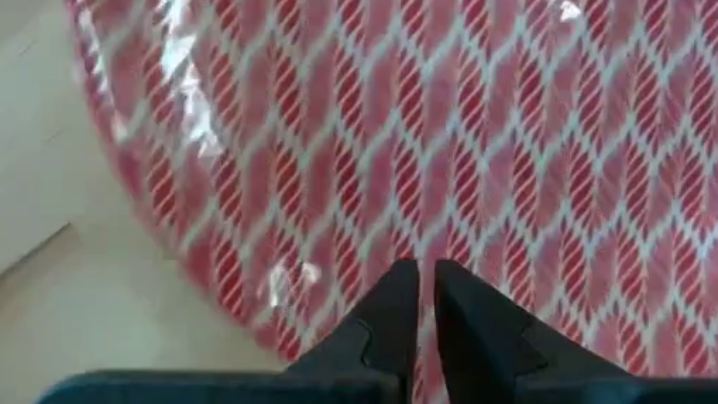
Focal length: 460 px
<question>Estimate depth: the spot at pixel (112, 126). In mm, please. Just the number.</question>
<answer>114</answer>
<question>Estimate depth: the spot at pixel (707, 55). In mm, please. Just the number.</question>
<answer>117</answer>
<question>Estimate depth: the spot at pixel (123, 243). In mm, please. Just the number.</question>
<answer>129</answer>
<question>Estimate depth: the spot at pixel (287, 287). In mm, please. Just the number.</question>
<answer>117</answer>
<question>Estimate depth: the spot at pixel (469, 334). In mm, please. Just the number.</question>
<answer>75</answer>
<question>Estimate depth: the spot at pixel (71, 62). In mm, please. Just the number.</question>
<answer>122</answer>
